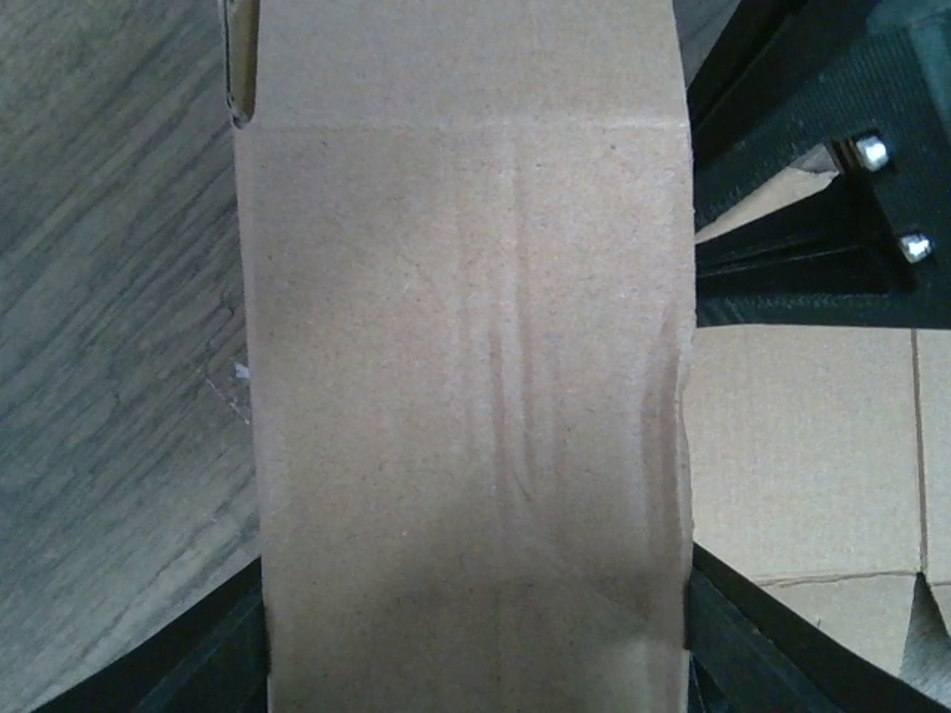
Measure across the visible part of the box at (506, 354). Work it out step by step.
Physical span ~ 5.3 cm
Endpoints: (250, 356), (684, 353)
Apparent span = sqrt((684 - 250)**2 + (356 - 353)**2) = 434 px
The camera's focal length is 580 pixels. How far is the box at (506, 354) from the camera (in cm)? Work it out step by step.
Depth = focal length * physical span / apparent span = 580 * 5.3 / 434 = 7.1 cm
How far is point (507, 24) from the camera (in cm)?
7.1
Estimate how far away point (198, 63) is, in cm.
17.4
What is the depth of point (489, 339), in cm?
7.1
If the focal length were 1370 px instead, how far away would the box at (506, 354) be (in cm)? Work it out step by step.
Depth = focal length * physical span / apparent span = 1370 * 5.3 / 434 = 16.7 cm
